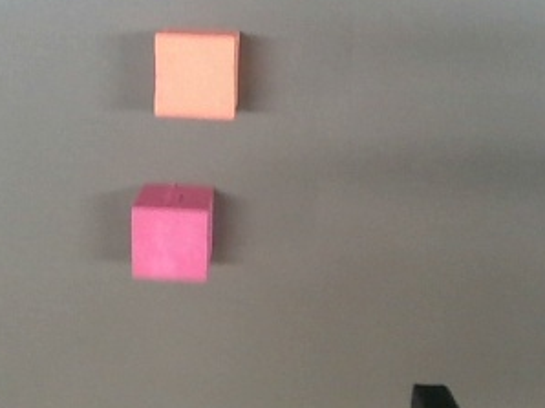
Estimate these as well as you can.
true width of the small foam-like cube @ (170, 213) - 6.2 cm
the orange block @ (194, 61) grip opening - 5.8 cm
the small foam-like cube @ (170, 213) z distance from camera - 54.9 cm
